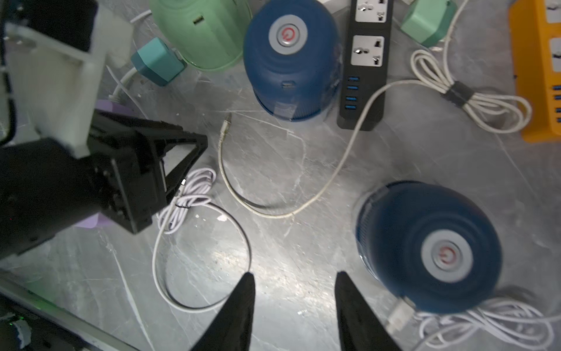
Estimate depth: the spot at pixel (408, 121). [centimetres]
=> About 24.2 centimetres
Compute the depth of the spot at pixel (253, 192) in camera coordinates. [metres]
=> About 0.260 metres
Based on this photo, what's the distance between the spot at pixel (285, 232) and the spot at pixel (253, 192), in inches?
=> About 2.5 inches
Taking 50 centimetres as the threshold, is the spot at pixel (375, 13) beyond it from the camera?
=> Nope
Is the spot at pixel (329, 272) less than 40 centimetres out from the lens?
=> Yep
